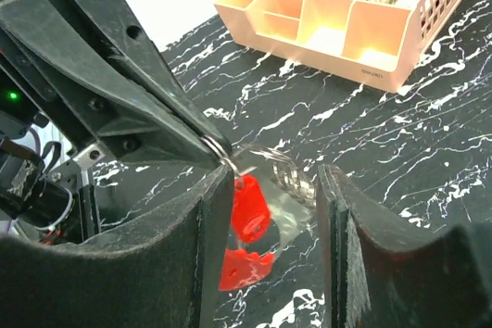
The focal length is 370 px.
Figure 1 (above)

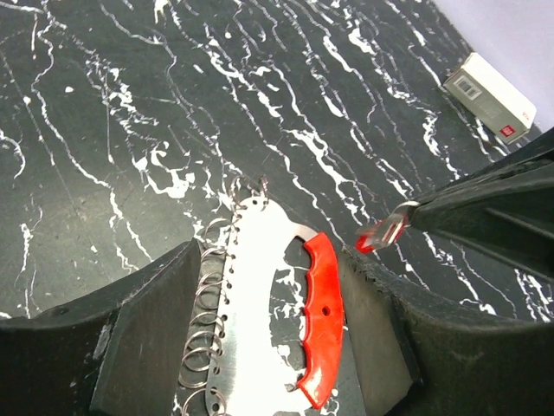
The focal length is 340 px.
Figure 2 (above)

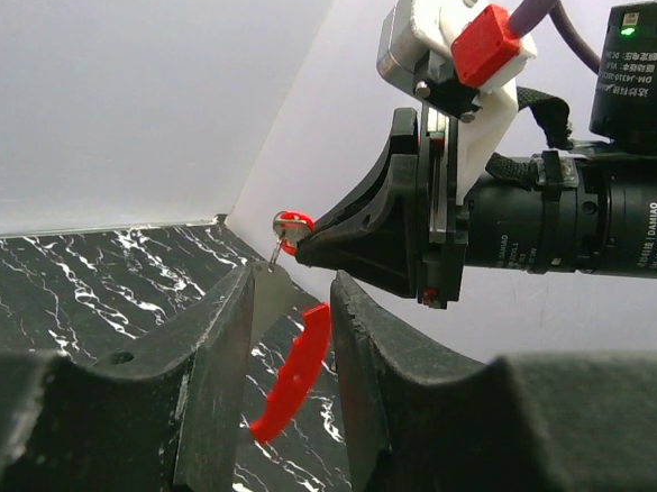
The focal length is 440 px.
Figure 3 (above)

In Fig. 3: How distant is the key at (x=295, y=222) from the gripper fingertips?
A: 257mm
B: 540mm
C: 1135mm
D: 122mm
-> D: 122mm
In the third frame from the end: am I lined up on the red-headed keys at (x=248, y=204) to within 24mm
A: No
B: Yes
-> A: No
